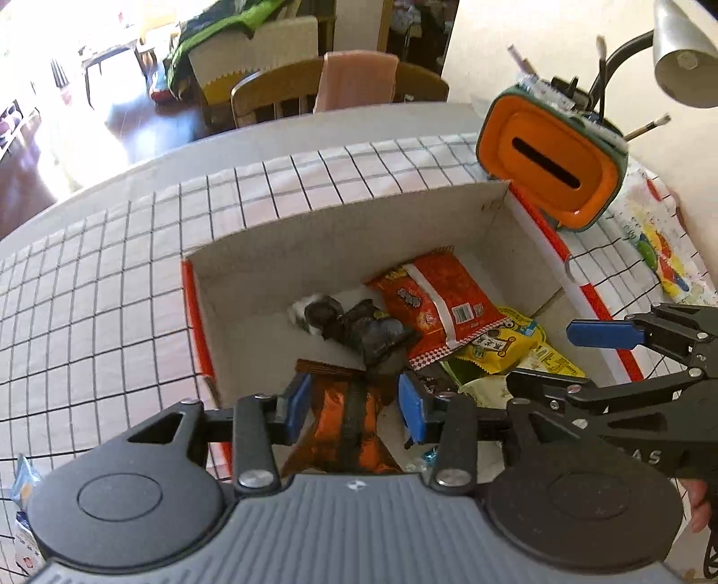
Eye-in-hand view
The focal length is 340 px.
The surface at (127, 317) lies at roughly 285 mm from the camera.
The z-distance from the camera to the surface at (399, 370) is 253 mm.
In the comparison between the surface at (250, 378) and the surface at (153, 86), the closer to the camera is the surface at (250, 378).
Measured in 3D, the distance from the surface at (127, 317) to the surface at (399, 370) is 270 mm.
